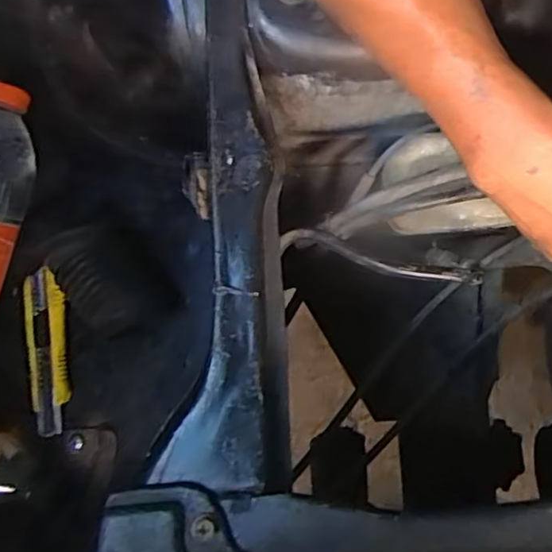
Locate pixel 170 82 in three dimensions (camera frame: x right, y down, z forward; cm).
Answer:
(-7.8, -14.9, 47.3)

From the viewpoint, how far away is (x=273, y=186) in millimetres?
385

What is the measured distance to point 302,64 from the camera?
38.5cm

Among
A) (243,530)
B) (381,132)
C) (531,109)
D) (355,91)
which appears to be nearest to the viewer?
(531,109)

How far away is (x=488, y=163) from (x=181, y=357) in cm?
35.6

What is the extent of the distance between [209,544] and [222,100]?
0.804 feet

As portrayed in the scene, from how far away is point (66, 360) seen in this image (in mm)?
596

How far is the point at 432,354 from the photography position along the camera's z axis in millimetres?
660

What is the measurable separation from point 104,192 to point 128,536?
1.117ft

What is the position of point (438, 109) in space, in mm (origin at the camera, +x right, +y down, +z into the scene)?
(85, -88, 302)

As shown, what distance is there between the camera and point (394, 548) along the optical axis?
351mm

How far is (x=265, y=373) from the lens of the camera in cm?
37.1

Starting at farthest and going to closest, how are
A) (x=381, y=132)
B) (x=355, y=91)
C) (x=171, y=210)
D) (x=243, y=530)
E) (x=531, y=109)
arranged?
(x=171, y=210) → (x=381, y=132) → (x=355, y=91) → (x=243, y=530) → (x=531, y=109)

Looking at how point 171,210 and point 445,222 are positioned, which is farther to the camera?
point 171,210

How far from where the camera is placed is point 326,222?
0.46m

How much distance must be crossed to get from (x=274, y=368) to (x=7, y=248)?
0.33m

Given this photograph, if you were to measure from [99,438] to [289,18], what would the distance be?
0.40 metres

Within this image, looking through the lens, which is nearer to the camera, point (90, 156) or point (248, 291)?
point (248, 291)

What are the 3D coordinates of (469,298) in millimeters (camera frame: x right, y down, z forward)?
(212, 23, 654)

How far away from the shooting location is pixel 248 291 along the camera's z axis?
36.6cm

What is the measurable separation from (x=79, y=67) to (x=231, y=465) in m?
0.37

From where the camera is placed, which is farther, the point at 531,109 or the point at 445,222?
the point at 445,222

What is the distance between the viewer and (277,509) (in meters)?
0.36
